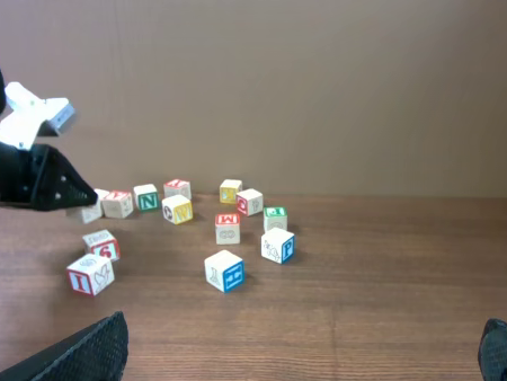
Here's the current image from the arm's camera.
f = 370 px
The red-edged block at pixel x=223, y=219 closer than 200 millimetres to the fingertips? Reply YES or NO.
NO.
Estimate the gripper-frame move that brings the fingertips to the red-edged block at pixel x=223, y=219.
109 millimetres to the left; 150 millimetres down; 358 millimetres forward.
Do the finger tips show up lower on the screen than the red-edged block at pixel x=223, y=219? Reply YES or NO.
YES.
